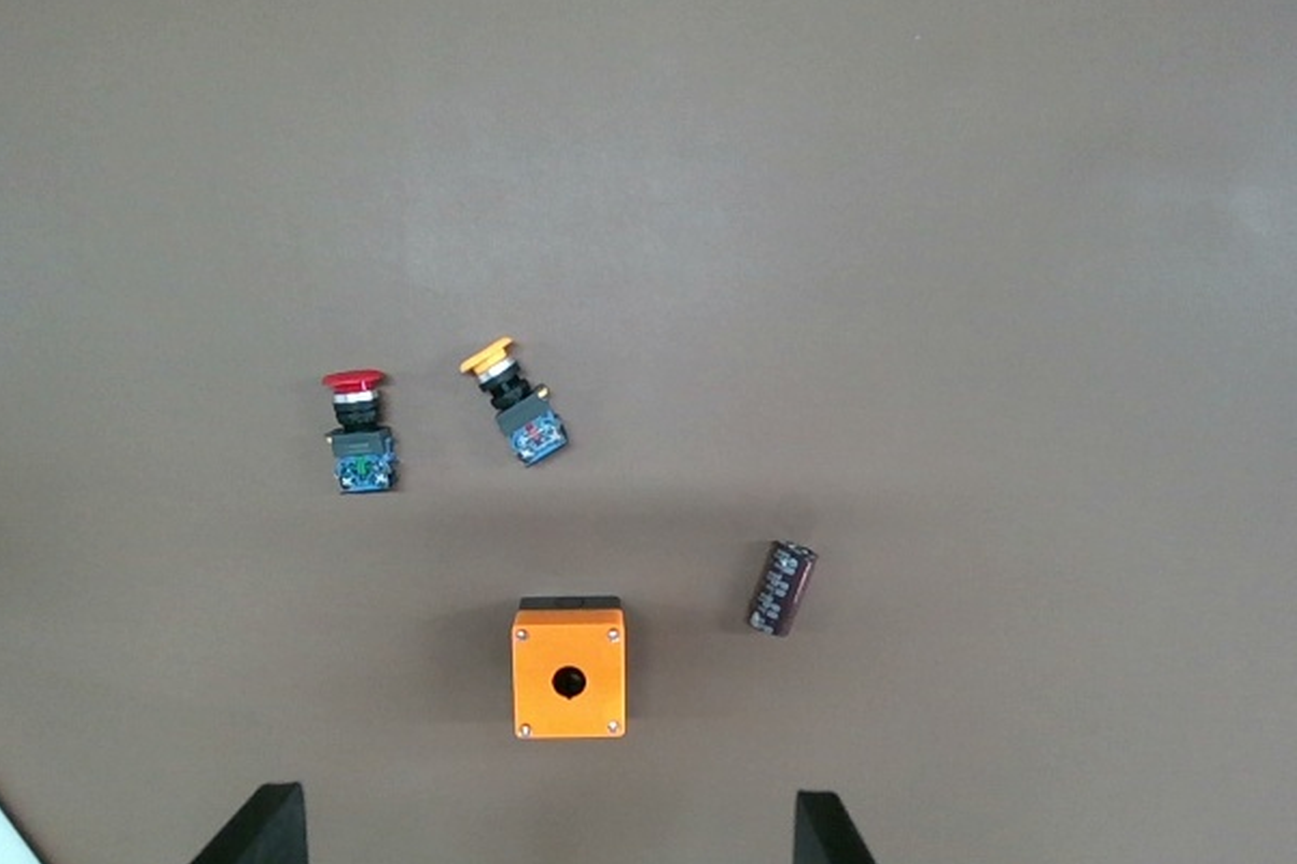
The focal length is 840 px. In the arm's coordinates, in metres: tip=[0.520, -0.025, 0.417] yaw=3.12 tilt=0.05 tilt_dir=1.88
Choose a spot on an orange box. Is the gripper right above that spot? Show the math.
Orange box: at (569, 671)
Going straight down, the gripper lands at: (581, 496)
Offset right in the picture ≈ -0.009 m
Offset up in the picture ≈ -0.109 m
Picture right, in the arm's axes = (cos(yaw), sin(yaw)) = (cos(3.12), sin(3.12)) = (-1.000, 0.022)
Picture up, in the arm's axes = (-sin(yaw), cos(yaw)) = (-0.022, -1.000)
Move = offset right × picture right + offset up × picture up = -0.009 × (-1.000, 0.022) + (-0.109) × (-0.022, -1.000) = (0.011, 0.109) m
Target = tip + move = (0.520, -0.025) + (0.011, 0.109) = (0.531, 0.084) m
Length of the move = √(0.011² + 0.109²) = 0.110 m
Lined up (within 0.02 m)? 0.110 ≥ 0.02, so no
